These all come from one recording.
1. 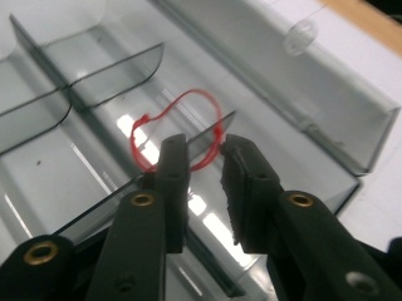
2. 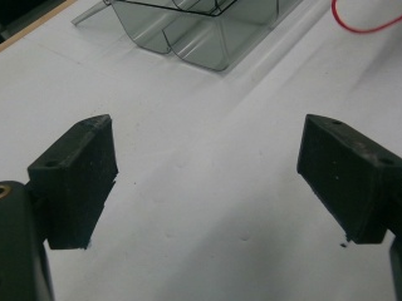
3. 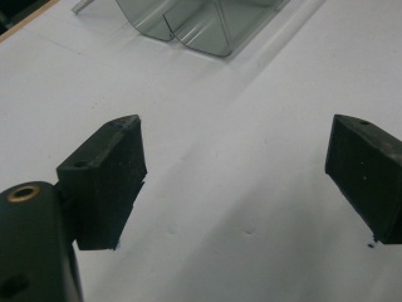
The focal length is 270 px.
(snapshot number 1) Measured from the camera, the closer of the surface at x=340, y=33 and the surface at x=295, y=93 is the surface at x=295, y=93.
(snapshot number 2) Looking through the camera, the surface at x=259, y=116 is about 16.3 cm away.
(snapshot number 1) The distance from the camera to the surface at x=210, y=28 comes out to 21.4 cm.
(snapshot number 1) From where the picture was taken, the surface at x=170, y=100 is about 16.7 cm away.
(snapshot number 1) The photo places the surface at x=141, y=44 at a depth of 18.8 cm.
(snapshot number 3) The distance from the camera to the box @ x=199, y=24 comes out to 21.8 cm.
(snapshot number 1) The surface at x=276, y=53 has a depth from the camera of 21.5 cm.
